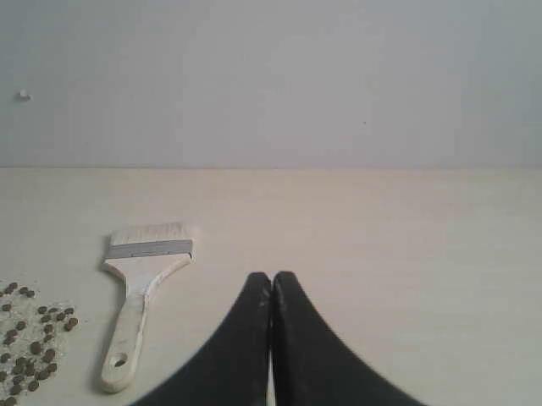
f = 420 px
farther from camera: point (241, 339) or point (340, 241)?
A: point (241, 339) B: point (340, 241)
B
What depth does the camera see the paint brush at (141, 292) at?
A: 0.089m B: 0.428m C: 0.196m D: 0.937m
B
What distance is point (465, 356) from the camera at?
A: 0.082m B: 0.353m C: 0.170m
B
